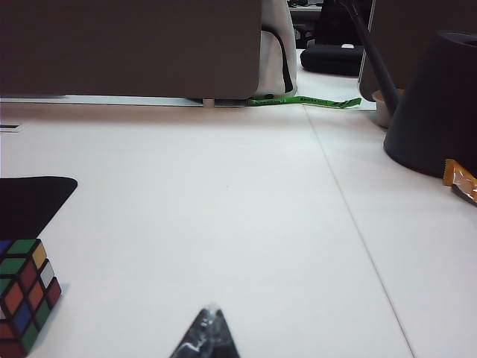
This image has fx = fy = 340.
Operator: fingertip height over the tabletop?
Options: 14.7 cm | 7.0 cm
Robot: 14.7 cm
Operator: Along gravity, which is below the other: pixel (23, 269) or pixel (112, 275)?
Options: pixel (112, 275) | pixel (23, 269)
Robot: pixel (112, 275)
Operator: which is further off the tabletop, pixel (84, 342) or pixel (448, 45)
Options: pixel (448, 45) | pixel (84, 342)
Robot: pixel (448, 45)
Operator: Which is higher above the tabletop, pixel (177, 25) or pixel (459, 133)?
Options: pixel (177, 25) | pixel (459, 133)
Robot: pixel (177, 25)
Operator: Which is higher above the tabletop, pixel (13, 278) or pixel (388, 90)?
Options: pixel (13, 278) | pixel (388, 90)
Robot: pixel (388, 90)
